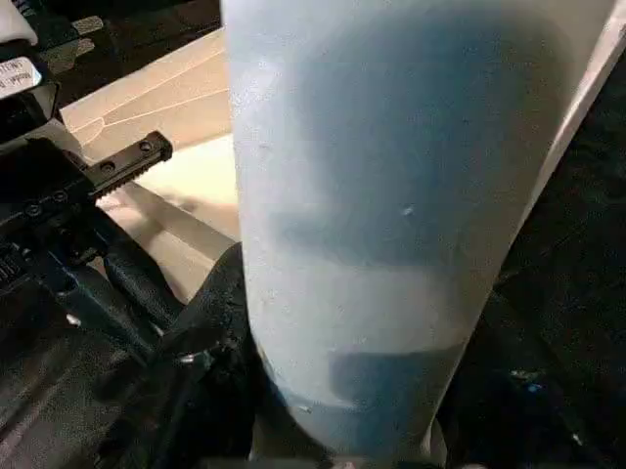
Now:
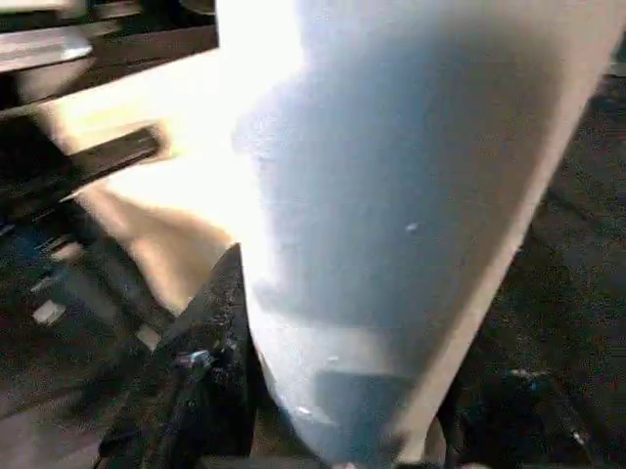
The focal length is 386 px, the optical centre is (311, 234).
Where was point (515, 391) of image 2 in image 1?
on the gripper
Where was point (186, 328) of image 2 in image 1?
on the gripper
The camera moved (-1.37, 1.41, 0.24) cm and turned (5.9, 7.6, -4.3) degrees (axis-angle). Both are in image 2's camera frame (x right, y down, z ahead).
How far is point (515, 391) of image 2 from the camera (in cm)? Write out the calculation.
Match in image 1: it moves with the camera, so can't triangulate
Depth ≈ 6.2 cm
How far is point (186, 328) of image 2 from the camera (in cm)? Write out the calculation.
Match in image 1: it moves with the camera, so can't triangulate
Depth ≈ 6.9 cm
